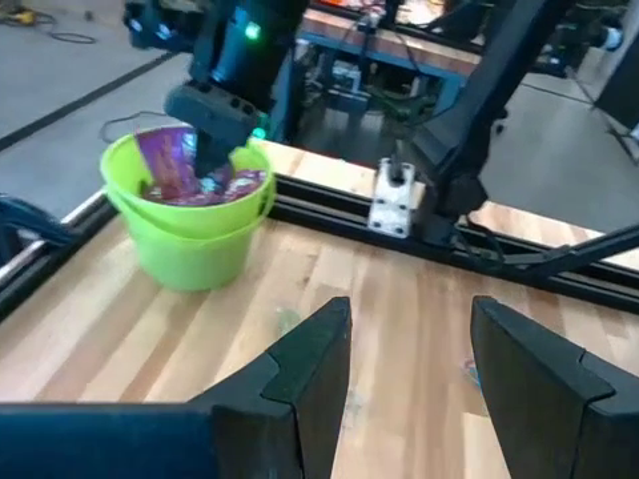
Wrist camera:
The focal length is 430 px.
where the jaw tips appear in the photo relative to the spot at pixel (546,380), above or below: above
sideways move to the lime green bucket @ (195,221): left 16.4cm
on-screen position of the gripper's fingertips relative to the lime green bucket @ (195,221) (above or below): below
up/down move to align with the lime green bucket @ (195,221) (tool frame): down 5.1cm
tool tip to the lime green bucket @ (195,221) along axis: 25.0cm
